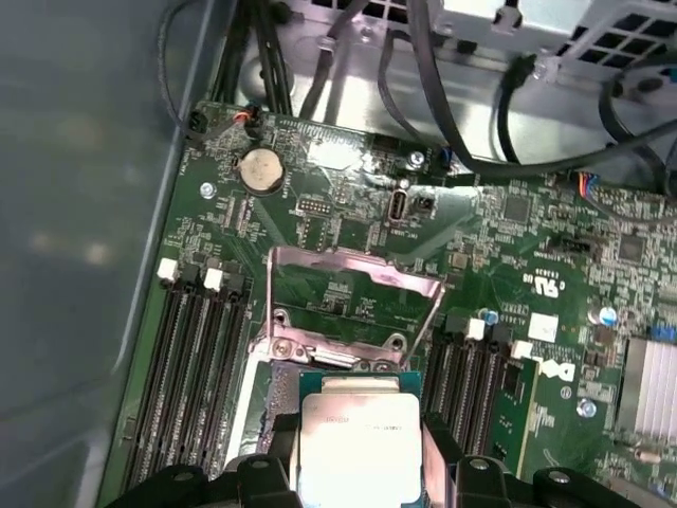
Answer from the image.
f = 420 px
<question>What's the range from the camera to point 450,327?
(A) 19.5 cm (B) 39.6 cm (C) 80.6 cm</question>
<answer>A</answer>
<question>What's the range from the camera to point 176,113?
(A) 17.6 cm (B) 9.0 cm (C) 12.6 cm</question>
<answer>A</answer>
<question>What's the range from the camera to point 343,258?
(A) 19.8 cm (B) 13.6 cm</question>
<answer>A</answer>
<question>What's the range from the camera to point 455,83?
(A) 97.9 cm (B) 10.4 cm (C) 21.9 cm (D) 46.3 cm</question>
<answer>C</answer>
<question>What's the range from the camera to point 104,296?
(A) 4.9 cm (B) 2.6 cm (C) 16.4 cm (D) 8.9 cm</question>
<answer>C</answer>
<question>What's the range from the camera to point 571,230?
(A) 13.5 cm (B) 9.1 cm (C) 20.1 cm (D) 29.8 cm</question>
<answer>C</answer>
